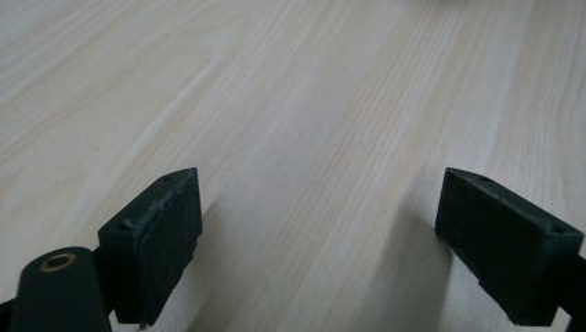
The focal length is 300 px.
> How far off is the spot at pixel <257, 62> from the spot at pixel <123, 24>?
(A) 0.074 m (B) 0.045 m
A
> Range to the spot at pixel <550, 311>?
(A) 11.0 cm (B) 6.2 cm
B
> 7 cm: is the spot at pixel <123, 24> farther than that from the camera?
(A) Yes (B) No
A
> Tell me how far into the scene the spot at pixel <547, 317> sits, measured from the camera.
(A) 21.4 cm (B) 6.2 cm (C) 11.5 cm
B
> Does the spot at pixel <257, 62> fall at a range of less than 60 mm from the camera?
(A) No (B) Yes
A
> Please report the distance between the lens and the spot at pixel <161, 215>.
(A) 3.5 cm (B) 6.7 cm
B
